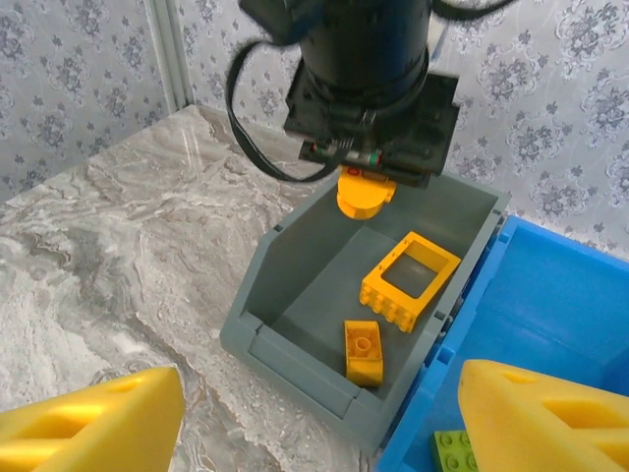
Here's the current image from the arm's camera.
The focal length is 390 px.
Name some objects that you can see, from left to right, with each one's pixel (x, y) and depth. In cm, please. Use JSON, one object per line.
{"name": "gray plastic bin", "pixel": [284, 321], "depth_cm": 38.3}
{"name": "yellow toy brick", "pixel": [364, 353], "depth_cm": 33.7}
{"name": "yellow toy brick", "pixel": [383, 298], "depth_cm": 37.6}
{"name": "green toy brick", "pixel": [451, 450], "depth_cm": 28.7}
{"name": "blue plastic bin", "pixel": [542, 301], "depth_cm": 36.4}

